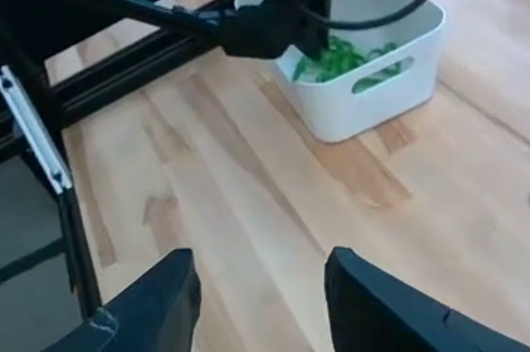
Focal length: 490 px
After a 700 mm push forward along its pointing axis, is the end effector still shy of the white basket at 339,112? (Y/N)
N
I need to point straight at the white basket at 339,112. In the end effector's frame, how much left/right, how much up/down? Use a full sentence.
The sideways and vertical offset from the gripper's axis to the white basket at 339,112 is 91 mm to the right and 30 mm down.
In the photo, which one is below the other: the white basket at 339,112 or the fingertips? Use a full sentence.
The fingertips appear below the white basket at 339,112 in the photo.
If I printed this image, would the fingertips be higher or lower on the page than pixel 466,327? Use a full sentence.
The fingertips are higher in the image.
